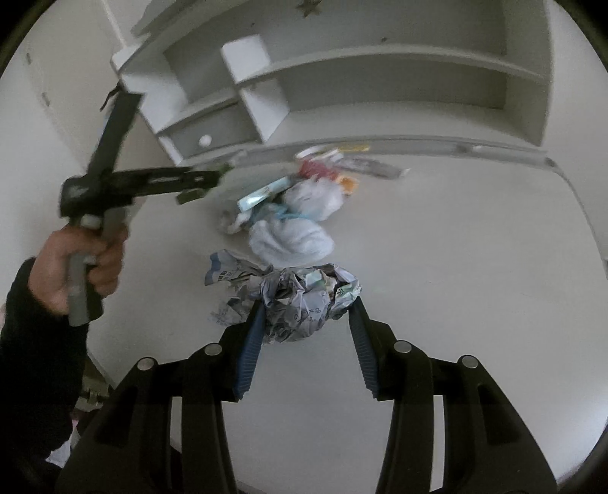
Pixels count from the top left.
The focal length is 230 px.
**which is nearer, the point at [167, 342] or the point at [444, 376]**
point at [444, 376]

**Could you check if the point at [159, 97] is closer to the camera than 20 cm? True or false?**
false

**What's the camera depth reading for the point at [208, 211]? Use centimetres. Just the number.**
30.6

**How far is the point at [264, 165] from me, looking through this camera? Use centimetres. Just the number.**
33.3

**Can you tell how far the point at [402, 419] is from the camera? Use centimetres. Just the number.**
4.2

